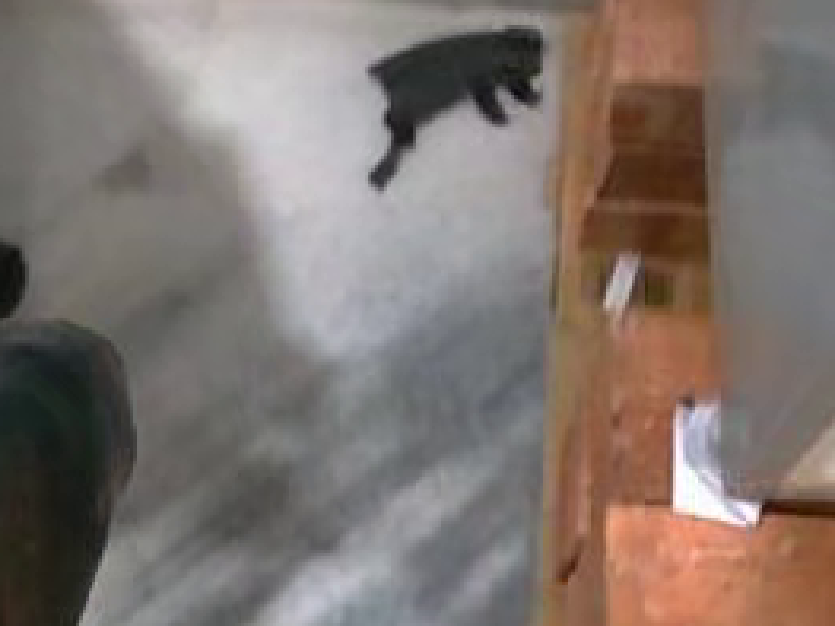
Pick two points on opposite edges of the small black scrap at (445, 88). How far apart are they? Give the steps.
True size ≈ 12.8 cm
Edges: (385, 122), (541, 36)
Apparent size = √((541 - 385)² + (122 - 36)²) = 178 px
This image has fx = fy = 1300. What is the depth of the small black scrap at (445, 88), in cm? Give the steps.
Depth = focal length × true size / apparent size = 1300 × 12.8 / 178 = 93.5 cm
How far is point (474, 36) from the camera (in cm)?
91.3
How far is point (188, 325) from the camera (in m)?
0.830
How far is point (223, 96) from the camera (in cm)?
89.5
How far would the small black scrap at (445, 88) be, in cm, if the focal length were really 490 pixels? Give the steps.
Depth = focal length × true size / apparent size = 490 × 12.8 / 178 = 35.2 cm
